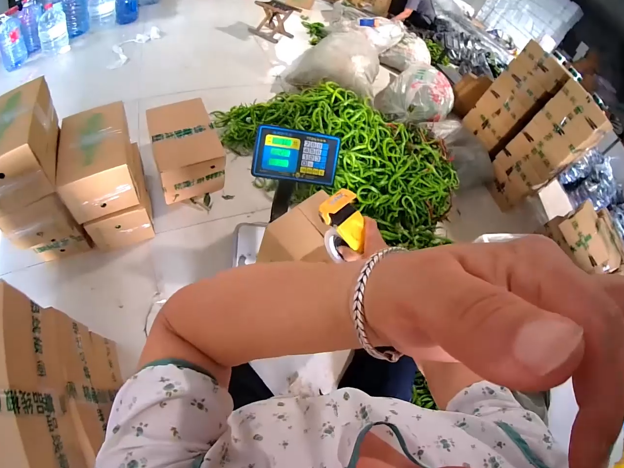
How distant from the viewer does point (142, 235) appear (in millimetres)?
877

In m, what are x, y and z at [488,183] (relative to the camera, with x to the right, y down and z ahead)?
(1.030, -0.295, 1.517)

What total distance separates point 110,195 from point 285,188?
0.538 m

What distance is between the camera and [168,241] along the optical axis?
917 mm

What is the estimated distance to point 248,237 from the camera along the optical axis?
0.931 m

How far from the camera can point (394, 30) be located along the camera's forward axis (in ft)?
6.323

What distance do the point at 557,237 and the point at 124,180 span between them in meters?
1.792

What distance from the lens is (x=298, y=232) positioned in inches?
25.13

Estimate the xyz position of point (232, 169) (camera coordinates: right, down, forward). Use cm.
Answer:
(-31.8, -25.8, 115.8)

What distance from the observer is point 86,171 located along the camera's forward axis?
0.571 m

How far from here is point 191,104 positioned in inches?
38.89

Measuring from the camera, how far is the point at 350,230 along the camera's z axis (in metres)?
0.559

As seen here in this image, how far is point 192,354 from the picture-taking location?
0.208 m

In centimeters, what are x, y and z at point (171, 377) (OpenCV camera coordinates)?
(-9.7, 9.9, 17.4)

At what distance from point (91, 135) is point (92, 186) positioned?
132 millimetres
